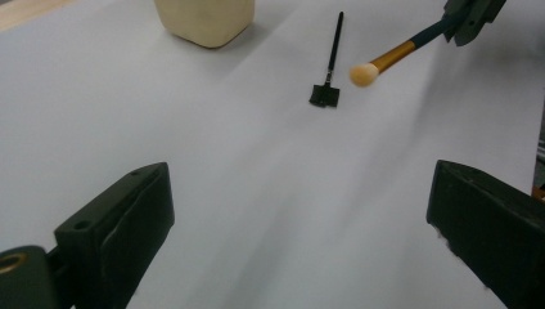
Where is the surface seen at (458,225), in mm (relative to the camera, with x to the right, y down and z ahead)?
(53, 20, 78)

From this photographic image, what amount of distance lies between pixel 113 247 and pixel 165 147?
165mm

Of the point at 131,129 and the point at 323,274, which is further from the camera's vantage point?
the point at 131,129

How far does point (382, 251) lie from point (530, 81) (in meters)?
0.27

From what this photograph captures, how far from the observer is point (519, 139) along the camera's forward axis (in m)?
0.24

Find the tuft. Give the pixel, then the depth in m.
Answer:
[364, 74], 0.130 m

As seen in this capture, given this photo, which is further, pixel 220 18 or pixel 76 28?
pixel 76 28

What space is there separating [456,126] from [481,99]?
0.05 metres

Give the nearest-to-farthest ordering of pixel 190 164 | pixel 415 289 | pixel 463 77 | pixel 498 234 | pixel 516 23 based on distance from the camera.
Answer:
pixel 498 234 → pixel 415 289 → pixel 190 164 → pixel 463 77 → pixel 516 23

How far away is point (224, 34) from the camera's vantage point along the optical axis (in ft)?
0.92

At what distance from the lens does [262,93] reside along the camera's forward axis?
25.7cm

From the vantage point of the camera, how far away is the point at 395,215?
0.641 feet

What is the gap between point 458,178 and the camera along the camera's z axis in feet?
0.26

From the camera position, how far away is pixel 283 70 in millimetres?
278

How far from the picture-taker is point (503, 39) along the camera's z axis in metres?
0.33

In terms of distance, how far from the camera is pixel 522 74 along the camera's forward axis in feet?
0.97

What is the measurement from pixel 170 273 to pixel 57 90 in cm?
19.8

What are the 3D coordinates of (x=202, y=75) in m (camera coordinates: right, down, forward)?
(-0.067, -0.076, 0.267)
